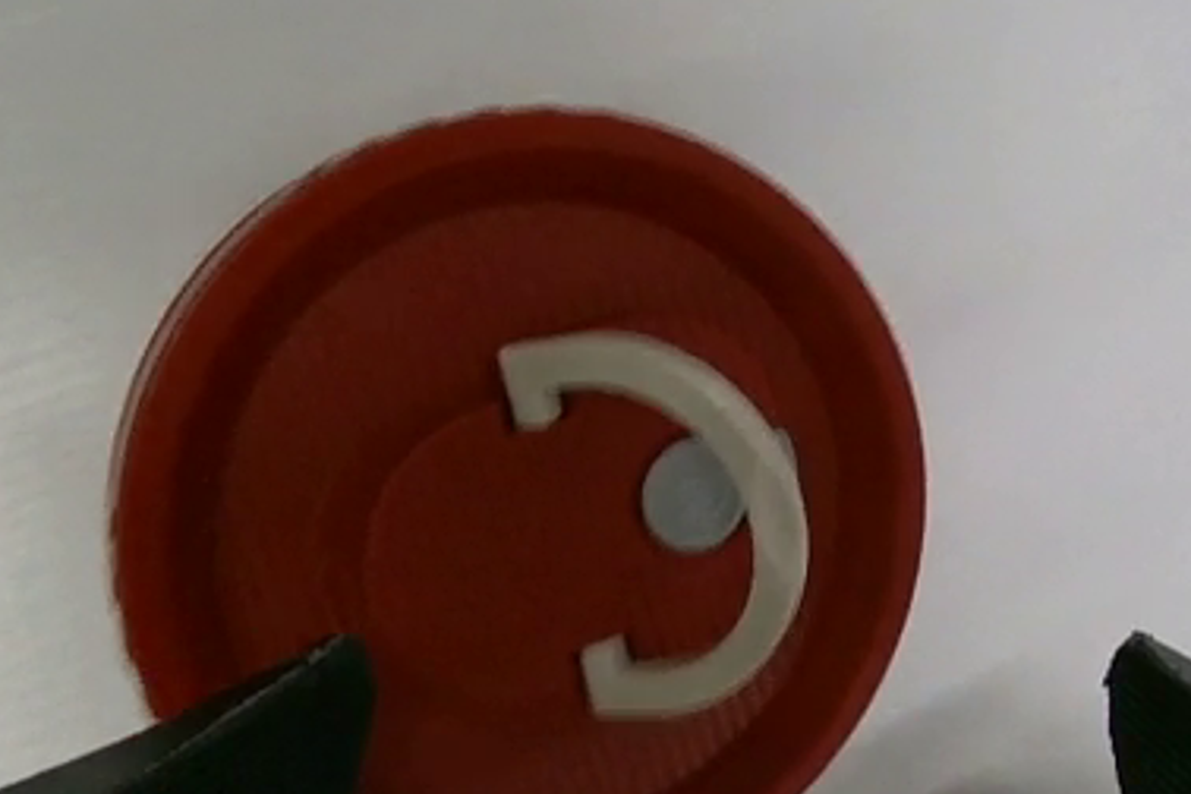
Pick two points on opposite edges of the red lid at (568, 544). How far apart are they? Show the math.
True span ≈ 11.3 cm
Endpoints: (238, 231), (812, 776)
Apparent span = √((812 − 238)² + (776 − 231)²) = 792 px
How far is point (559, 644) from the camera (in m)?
0.173
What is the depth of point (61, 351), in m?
0.199
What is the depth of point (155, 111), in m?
0.202
